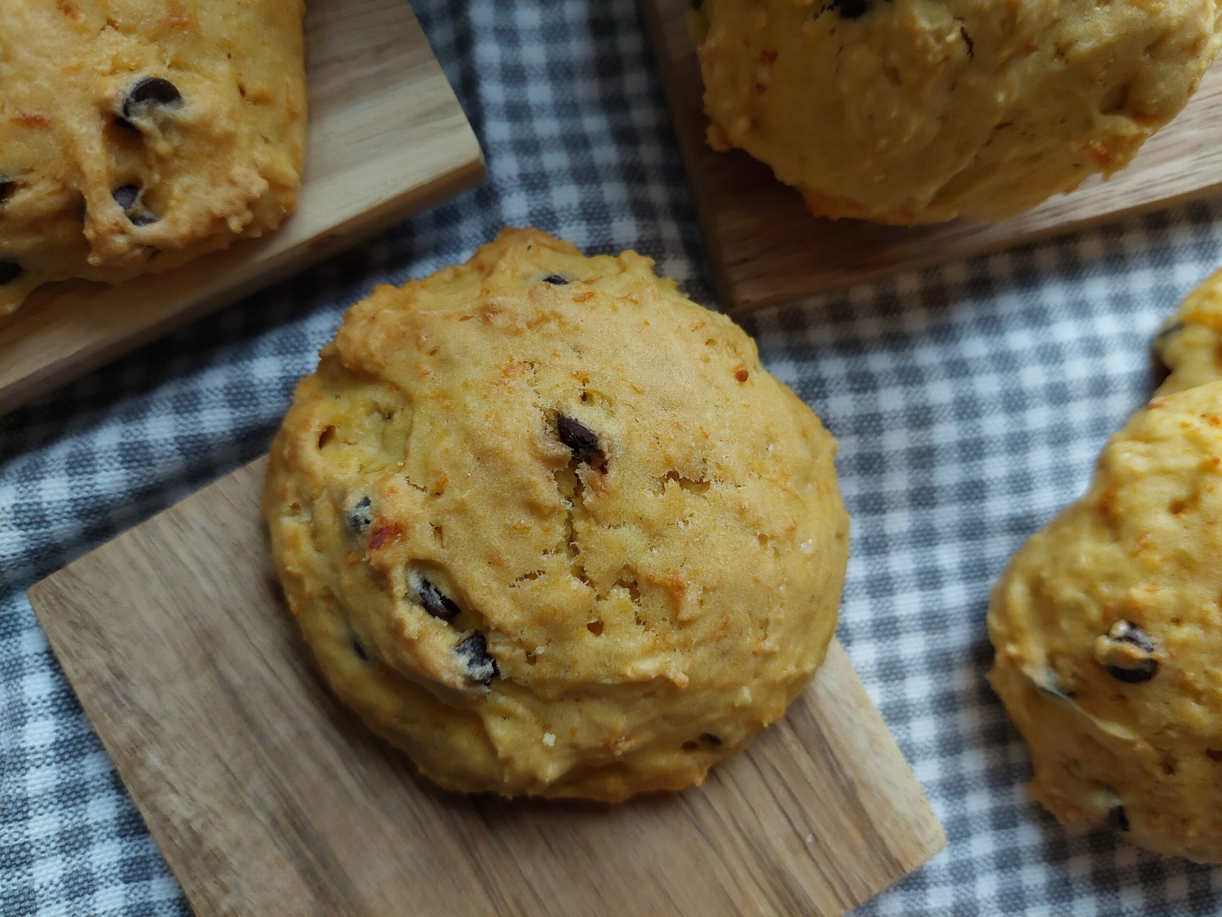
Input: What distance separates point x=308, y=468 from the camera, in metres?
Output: It's roughly 0.158m from the lens.
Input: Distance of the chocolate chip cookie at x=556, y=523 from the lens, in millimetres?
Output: Roughly 154mm.
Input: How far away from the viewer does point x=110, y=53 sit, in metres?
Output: 0.157m.
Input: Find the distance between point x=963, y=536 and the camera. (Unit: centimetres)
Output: Maybe 20.1cm.
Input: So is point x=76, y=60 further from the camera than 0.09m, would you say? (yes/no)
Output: Yes.
